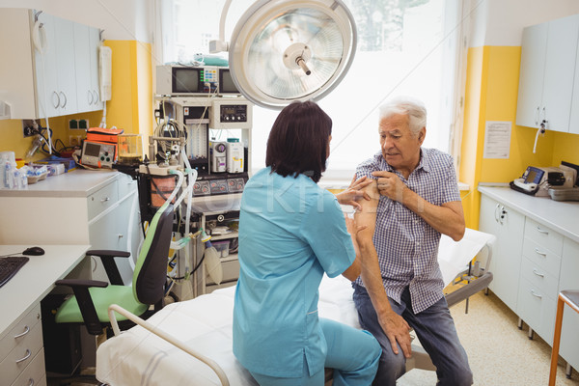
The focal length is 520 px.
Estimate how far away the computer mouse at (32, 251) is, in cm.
241.6
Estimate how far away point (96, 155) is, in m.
3.33
